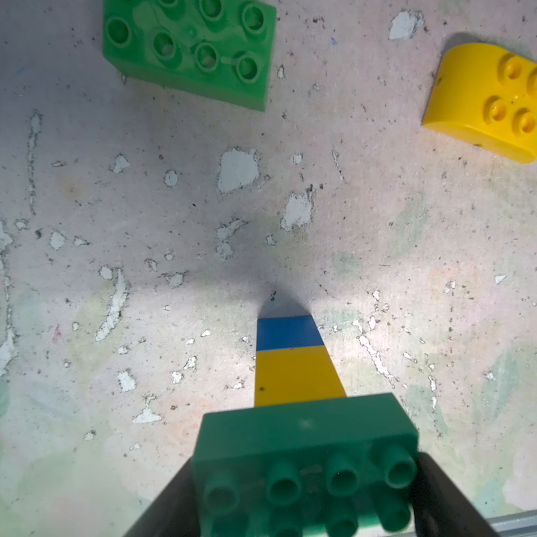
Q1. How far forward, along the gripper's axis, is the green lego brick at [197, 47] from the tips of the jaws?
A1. 8.3 centimetres

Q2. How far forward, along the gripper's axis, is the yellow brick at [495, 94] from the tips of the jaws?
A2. 9.6 centimetres

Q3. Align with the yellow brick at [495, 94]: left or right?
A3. Right

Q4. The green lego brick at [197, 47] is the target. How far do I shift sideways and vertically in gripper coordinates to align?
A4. Left 4.4 centimetres; up 11.3 centimetres

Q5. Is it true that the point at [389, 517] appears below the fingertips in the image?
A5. Yes

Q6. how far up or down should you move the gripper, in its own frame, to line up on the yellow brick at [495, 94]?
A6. Up 9.9 centimetres

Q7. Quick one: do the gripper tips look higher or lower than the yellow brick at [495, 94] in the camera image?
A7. Lower

